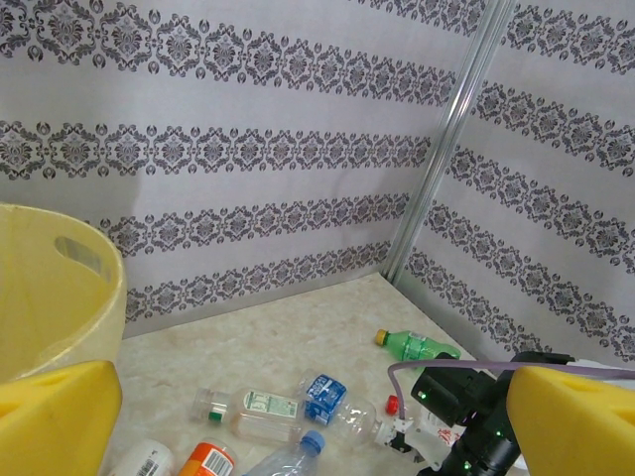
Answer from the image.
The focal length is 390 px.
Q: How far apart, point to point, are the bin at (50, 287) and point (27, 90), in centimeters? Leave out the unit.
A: 22.1
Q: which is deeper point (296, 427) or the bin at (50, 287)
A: point (296, 427)
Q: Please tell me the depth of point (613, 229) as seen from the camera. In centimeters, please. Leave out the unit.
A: 63.6
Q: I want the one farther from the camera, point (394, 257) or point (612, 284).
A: point (394, 257)
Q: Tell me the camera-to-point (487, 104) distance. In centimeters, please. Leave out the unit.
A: 77.4
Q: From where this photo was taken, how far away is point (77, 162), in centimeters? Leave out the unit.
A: 48.1
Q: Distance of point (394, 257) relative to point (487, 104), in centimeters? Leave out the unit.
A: 41.4
